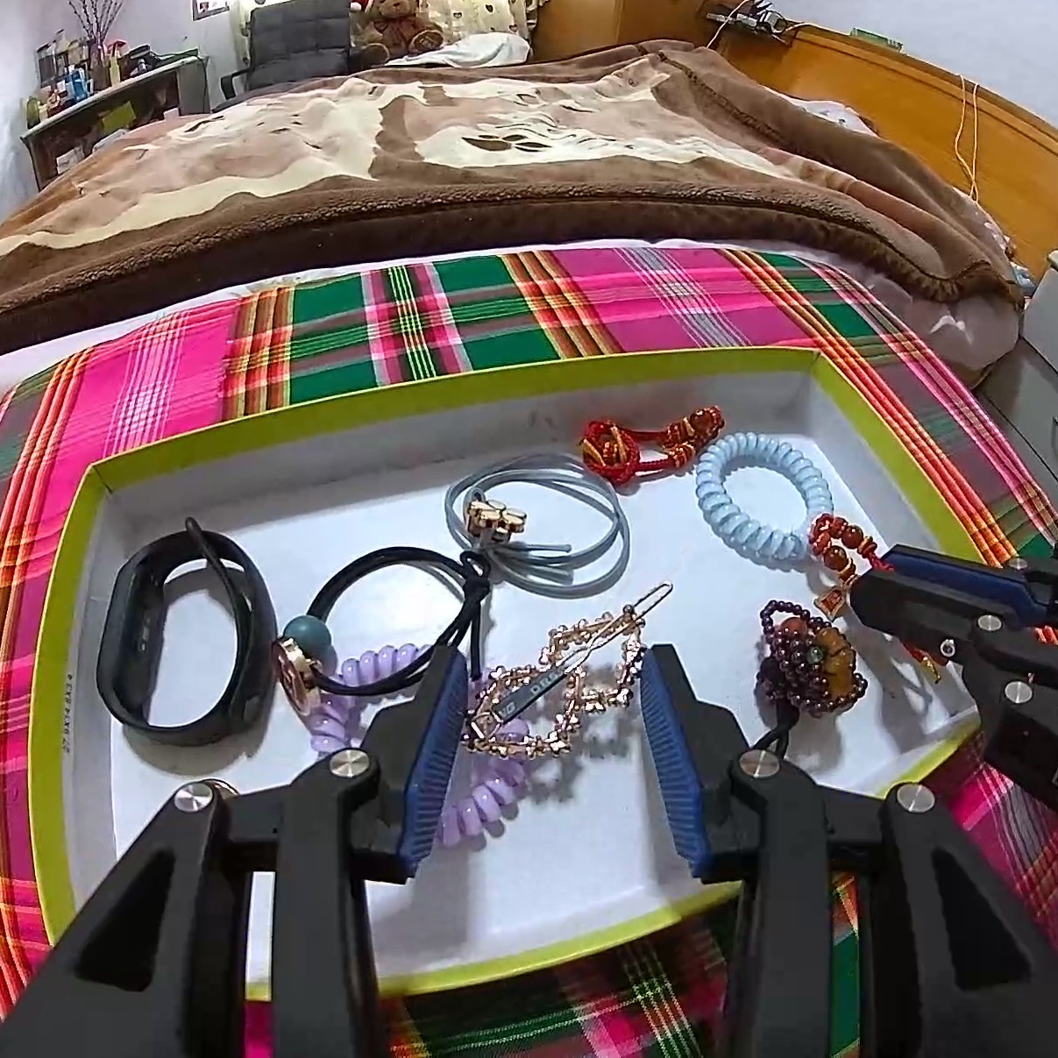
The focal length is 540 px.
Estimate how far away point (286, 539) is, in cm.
15.6
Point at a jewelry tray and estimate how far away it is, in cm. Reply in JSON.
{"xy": [313, 486], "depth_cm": 16.6}
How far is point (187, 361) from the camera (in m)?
0.207
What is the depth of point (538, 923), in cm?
10.0
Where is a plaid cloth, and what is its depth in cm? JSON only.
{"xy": [259, 351], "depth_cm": 21.2}
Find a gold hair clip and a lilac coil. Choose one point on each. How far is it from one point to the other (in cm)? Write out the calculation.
Gold hair clip: pixel (513, 687), depth ~ 12.4 cm
Lilac coil: pixel (498, 778), depth ~ 11.6 cm
Difference in the image plane ~ 2.1 cm
Depth difference = 12.4 - 11.6 = 0.8 cm
Total distance = sqrt(difference in the image plane**2 + depth difference**2) = sqrt(2.1**2 + 0.8**2) = 2.2 cm
